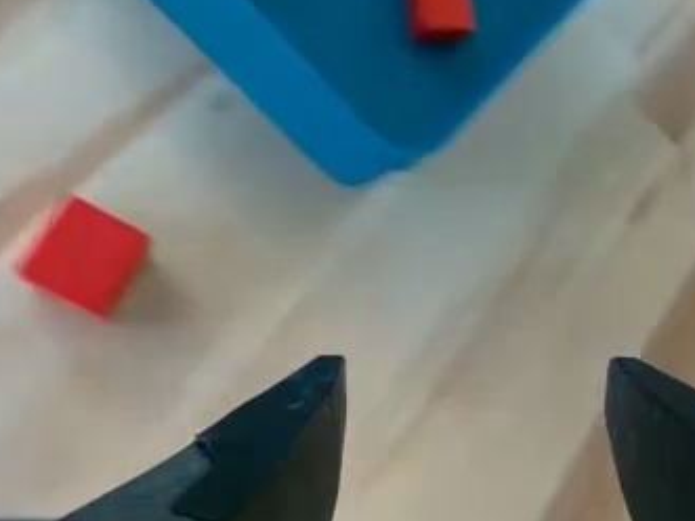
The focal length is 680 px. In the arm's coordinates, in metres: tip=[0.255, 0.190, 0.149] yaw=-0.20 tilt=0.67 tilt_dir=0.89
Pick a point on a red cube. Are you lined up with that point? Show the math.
Red cube: at (82, 255)
Where the gripper would land if lowered straight down: (310, 417)
Offset right in the image ≈ -0.079 m
Offset up in the image ≈ 0.049 m
Image right, in the arm's axes = (cos(yaw), sin(yaw)) = (cos(-0.20), sin(-0.20)) = (0.980, -0.199)
Image up, in the arm's axes = (-sin(yaw), cos(yaw)) = (0.199, 0.980)
Move = offset right * image right + offset up * image up = -0.079 * (0.980, -0.199) + 0.049 * (0.199, 0.980) = (-0.068, 0.064) m
Target = tip + move = (0.255, 0.190) + (-0.068, 0.064) = (0.187, 0.254) m
Distance to move = sqrt((-0.068)^2 + 0.064^2) = 0.093 m
Lined up (within 0.02 m)? 0.093 >= 0.02, so no
